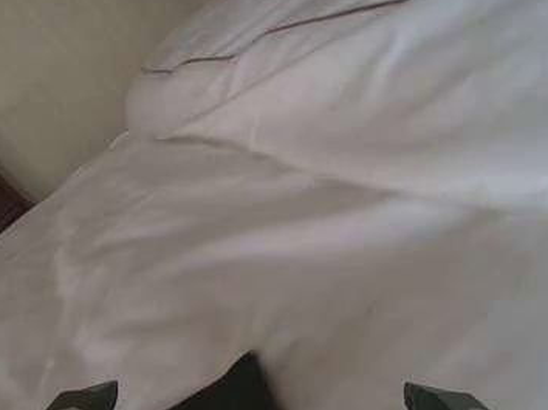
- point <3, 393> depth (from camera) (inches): 23.0
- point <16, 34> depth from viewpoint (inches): 125.6
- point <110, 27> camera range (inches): 132.7
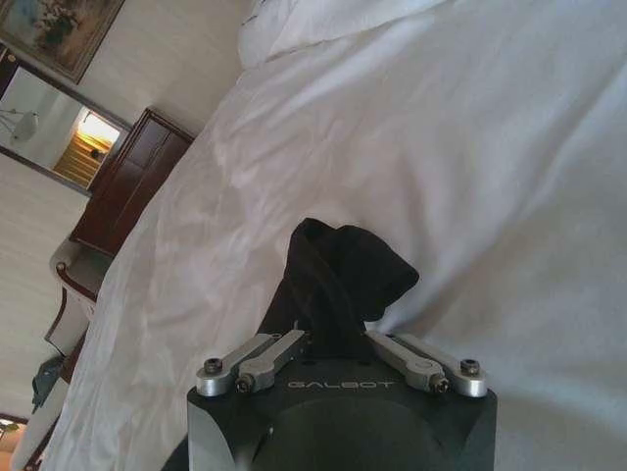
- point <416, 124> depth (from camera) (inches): 10.8
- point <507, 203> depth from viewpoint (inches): 7.6
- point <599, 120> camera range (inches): 6.8
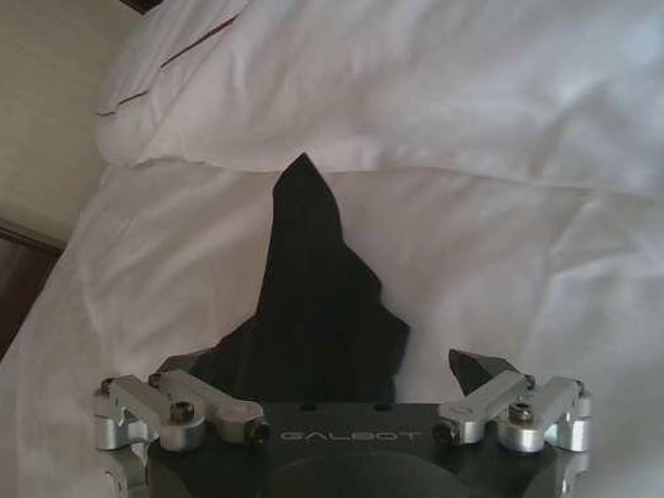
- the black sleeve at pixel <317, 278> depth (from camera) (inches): 12.8
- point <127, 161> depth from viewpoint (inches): 44.2
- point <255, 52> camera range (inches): 16.1
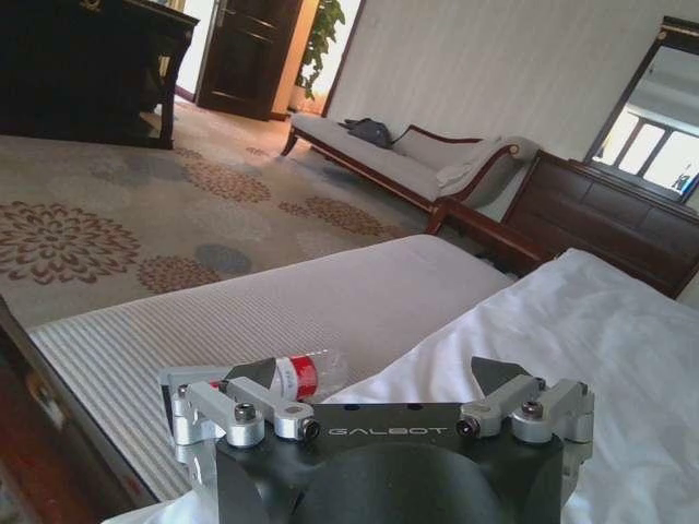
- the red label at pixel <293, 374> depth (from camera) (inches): 23.6
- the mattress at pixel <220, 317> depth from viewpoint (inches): 29.9
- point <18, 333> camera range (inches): 17.0
